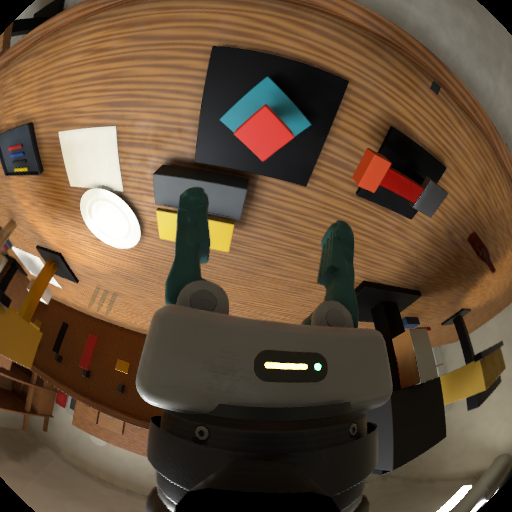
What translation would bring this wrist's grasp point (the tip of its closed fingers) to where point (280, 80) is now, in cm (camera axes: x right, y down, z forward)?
(3.3, -26.9, 12.9)

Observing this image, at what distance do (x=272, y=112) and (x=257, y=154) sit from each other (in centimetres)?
5.6

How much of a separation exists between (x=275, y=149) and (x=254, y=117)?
0.155ft

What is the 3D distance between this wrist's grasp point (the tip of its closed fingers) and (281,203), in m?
0.355

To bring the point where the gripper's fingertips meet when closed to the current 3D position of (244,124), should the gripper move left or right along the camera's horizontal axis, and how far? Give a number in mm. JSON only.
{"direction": "left", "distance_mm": 21}

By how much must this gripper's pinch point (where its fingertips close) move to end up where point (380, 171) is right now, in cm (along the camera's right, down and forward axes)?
(17.5, -10.0, 12.2)

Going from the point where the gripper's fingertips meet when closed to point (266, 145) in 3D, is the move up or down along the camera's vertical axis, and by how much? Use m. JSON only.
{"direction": "up", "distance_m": 0.108}

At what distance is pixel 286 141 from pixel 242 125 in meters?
0.055

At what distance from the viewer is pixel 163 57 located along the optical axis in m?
0.215

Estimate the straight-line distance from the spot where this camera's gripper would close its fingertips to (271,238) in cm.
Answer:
42.3

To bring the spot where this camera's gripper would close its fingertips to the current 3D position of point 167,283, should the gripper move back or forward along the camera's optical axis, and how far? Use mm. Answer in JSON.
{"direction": "back", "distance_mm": 51}

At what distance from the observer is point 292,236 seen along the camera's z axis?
1.745 feet

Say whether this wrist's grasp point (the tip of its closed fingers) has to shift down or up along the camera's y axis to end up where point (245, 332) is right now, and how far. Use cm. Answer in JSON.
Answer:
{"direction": "down", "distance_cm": 4.2}

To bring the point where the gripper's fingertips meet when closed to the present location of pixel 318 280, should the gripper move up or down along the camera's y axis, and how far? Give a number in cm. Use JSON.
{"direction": "down", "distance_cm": 3.7}

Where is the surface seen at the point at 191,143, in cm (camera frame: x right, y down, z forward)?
(-13.1, -22.8, 35.6)

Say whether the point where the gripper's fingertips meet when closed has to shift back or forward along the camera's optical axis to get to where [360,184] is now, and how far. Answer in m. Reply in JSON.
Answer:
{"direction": "forward", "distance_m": 0.144}

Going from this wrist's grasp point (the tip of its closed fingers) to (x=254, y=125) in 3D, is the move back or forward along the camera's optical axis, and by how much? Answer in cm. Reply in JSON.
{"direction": "forward", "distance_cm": 8.0}

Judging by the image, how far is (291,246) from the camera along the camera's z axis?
56.0cm

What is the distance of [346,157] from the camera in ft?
1.174

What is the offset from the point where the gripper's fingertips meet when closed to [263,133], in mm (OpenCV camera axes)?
(1, -118, 87)
